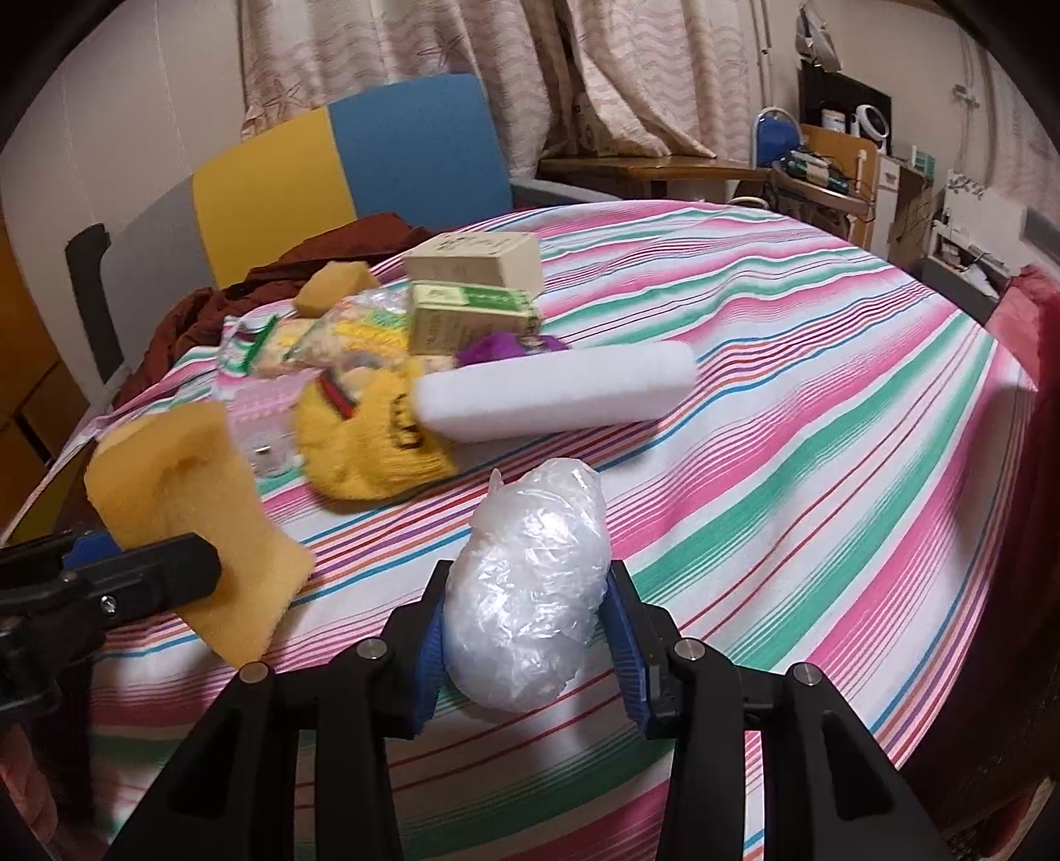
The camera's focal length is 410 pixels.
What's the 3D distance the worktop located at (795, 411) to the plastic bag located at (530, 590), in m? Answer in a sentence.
distance from the worktop located at (795, 411) to the plastic bag located at (530, 590) is roughly 0.160 meters
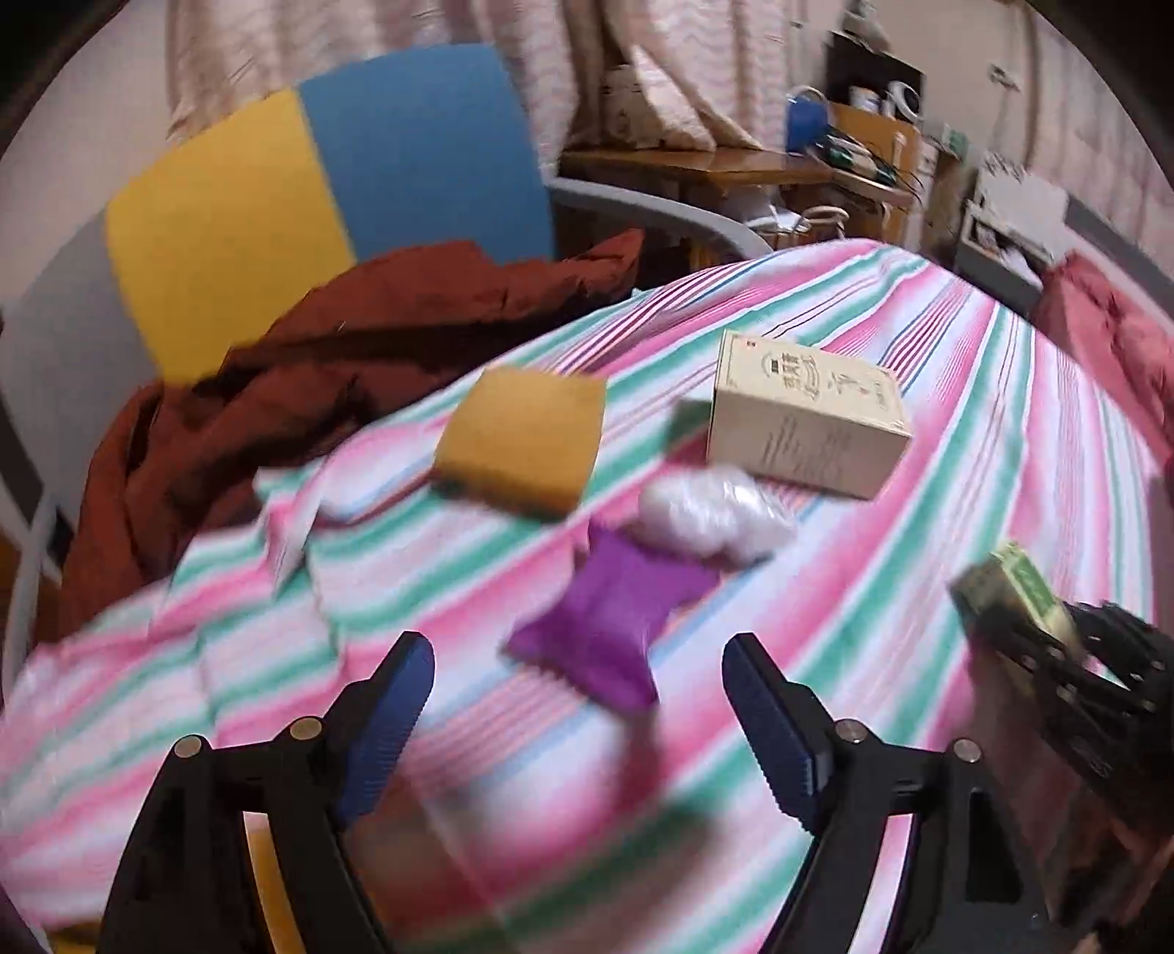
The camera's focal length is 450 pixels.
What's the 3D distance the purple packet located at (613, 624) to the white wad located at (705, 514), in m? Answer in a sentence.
distance from the purple packet located at (613, 624) to the white wad located at (705, 514) is roughly 0.053 meters
